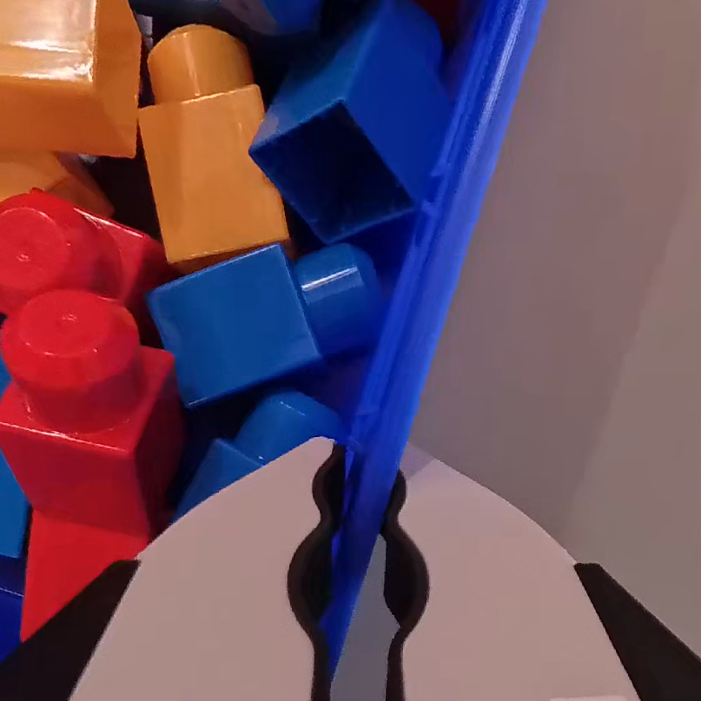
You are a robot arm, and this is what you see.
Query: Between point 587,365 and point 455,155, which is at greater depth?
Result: Point 587,365 lies farther out.
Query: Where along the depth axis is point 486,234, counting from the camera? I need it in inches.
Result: I'd say 8.5 inches.
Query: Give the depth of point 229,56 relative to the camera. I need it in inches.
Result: Depth: 7.5 inches.
